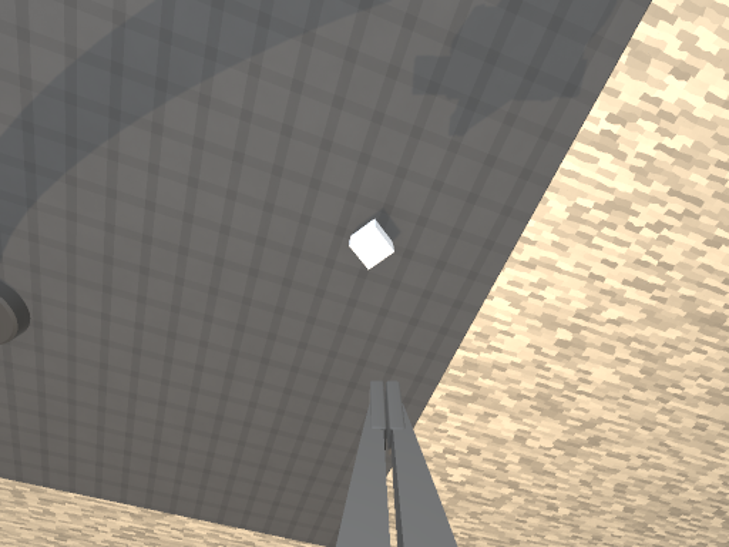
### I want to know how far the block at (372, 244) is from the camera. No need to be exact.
It's roughly 14 inches from the lens.

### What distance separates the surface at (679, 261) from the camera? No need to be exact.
Roughly 52 inches.

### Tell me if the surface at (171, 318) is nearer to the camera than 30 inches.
Yep.

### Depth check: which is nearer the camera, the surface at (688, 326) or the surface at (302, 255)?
I'd say the surface at (302, 255).

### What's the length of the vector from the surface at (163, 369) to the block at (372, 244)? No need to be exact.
Estimated: 14 inches.

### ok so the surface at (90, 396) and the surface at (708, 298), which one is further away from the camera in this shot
Probably the surface at (708, 298).

